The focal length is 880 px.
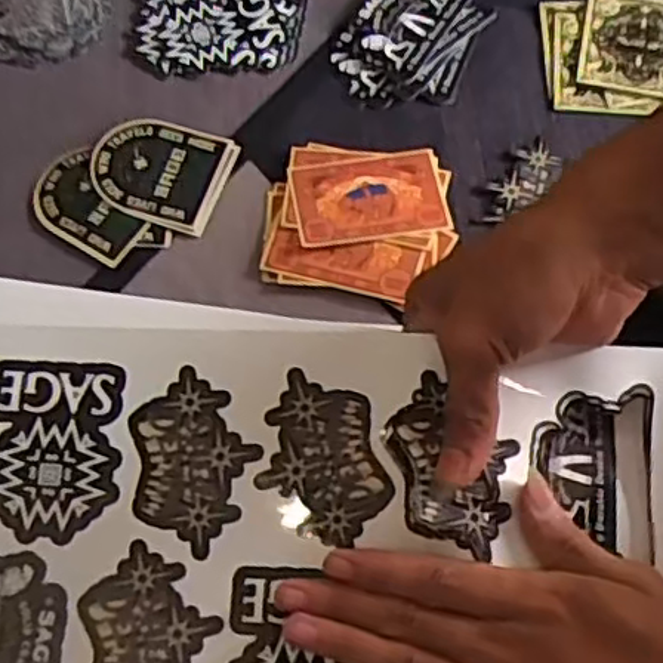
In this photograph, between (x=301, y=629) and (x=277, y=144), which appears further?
(x=277, y=144)

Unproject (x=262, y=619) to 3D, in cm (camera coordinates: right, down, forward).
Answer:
(-2.8, 11.8, 35.7)

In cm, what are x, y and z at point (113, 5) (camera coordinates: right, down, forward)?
(-12.7, -19.1, 53.2)

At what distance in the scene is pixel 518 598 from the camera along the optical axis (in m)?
0.334

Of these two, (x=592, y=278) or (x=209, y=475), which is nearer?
(x=592, y=278)

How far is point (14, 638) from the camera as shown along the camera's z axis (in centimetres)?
35.4

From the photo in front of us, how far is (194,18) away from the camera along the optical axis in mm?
523

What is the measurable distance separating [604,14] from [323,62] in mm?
166

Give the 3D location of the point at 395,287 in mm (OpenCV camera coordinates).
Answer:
(33, -22, 447)

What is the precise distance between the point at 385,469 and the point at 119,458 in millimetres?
114

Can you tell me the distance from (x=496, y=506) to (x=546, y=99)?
256 mm

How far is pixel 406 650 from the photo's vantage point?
0.338 metres

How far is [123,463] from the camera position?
1.236ft

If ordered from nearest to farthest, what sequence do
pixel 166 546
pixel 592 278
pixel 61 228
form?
1. pixel 592 278
2. pixel 166 546
3. pixel 61 228

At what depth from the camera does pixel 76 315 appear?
1.315ft

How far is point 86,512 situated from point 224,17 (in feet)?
0.990

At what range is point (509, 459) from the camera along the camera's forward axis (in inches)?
14.33

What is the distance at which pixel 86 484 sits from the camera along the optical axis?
37.4 centimetres

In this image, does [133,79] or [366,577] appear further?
[133,79]

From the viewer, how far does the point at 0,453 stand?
0.377m

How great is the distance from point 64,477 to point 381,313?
0.561 feet

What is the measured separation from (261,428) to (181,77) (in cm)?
23.4

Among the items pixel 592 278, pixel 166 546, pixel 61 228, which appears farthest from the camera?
pixel 61 228
